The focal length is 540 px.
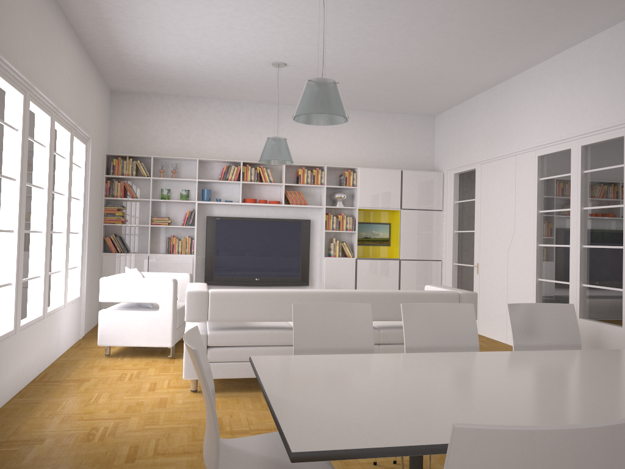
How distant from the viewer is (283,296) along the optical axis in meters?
4.60

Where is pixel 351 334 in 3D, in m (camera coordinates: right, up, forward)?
(0.23, -0.64, 3.13)

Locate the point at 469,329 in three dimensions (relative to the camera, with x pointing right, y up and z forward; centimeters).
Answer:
(95, -64, 328)

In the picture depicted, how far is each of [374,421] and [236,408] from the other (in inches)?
103

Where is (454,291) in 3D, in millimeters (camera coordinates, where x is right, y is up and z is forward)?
(1303, -628, 4970)

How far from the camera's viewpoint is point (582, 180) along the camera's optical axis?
228 inches

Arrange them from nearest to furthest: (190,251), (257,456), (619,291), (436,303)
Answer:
(257,456)
(436,303)
(619,291)
(190,251)

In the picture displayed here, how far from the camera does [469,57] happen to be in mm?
6403

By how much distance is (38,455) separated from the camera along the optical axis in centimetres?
314

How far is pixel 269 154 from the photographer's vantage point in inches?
261

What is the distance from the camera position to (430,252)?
353 inches

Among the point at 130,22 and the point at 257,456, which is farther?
the point at 130,22

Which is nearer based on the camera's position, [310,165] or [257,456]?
[257,456]

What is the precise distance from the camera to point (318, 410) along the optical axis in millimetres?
1826

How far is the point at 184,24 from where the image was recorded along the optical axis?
5.64m

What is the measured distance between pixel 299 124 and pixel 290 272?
2438 millimetres

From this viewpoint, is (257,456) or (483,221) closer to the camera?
(257,456)

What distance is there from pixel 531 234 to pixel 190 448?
4.91 meters

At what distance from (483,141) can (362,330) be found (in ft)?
17.9

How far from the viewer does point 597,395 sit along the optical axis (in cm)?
210

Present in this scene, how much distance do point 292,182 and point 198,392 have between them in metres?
4.83

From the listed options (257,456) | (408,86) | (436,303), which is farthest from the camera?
(408,86)

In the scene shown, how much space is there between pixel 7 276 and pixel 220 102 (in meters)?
5.17
